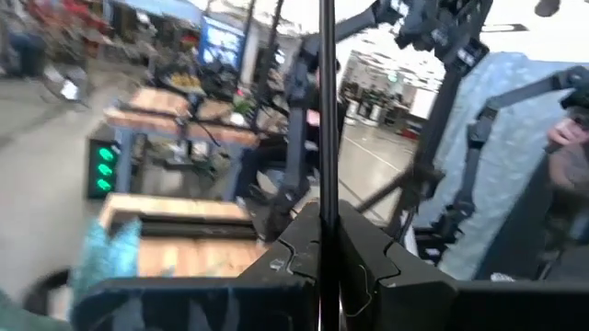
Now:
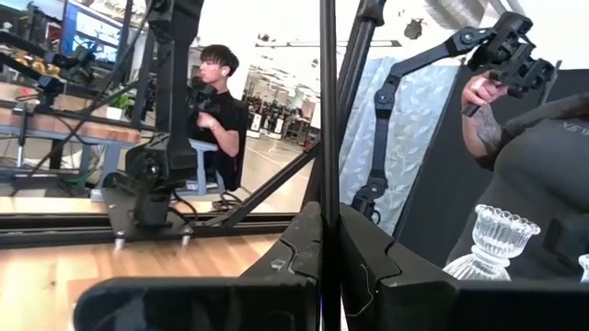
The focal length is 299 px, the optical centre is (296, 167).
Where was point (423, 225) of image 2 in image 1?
[528, 240]
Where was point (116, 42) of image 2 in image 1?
[237, 49]
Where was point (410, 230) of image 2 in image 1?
[511, 243]
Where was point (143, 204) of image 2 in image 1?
[274, 216]
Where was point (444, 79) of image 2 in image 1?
hidden
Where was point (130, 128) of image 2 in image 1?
[250, 132]
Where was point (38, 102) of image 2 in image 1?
[189, 114]
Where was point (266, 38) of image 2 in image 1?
hidden
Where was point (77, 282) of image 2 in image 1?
[242, 268]
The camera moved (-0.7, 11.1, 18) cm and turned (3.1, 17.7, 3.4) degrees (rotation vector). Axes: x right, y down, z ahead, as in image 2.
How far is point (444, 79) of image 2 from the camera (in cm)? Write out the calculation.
In image 1: hidden, so can't triangulate
Estimated depth: about 212.6 cm
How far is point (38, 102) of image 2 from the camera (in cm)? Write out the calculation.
In image 1: (189, 114)
Lens distortion: small
Corrected for the turn = (189, 114) rotated by (-3.1, -17.7, -3.4) degrees = (66, 133)
Shift in y = 133 - 102 = 31 px
Pixels from centre = 133 - 167 = -34 px
Depth = (focal length * move down - pixels from centre * move ahead) / shift = (299 * 11.1 - (-34) * 18) / 31 = (3318.9 - (-612)) / 31 = 3930.9 / 31 = 126.8 cm
